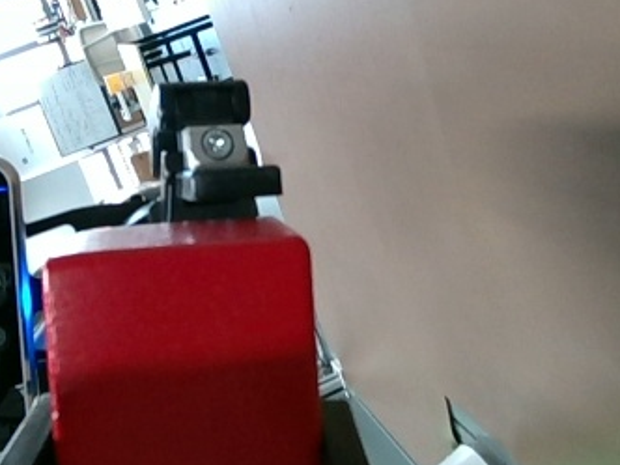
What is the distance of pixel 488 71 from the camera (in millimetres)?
555

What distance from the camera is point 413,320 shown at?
0.966 m

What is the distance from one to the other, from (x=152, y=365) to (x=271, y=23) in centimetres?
94.1

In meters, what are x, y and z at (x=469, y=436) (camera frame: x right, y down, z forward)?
(0.197, 0.253, 0.945)

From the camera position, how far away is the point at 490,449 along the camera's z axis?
891mm

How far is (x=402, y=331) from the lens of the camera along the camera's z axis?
102.9cm

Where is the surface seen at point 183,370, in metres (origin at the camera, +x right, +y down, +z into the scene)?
(-0.023, 0.025, 0.130)

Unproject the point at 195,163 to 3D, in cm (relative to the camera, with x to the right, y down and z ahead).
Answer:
(-3.9, -2.4, 24.3)

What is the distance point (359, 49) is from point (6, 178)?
554mm

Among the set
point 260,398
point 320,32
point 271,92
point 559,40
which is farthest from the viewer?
point 271,92

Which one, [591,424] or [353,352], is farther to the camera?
[353,352]

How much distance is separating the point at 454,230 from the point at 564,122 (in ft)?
0.811

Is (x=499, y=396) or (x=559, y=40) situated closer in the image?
(x=559, y=40)

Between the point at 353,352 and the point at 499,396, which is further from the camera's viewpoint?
the point at 353,352

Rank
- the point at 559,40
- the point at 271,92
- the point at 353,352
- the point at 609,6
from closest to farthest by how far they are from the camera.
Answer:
the point at 609,6 < the point at 559,40 < the point at 271,92 < the point at 353,352

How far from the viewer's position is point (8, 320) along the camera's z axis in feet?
0.892

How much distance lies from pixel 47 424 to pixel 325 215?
101.6 centimetres

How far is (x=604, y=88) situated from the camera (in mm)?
446

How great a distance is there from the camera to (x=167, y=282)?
128 mm

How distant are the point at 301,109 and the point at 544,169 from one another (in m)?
0.560

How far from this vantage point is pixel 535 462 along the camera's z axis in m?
0.781

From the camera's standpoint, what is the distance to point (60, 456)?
13.0 cm

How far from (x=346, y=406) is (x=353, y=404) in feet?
4.653
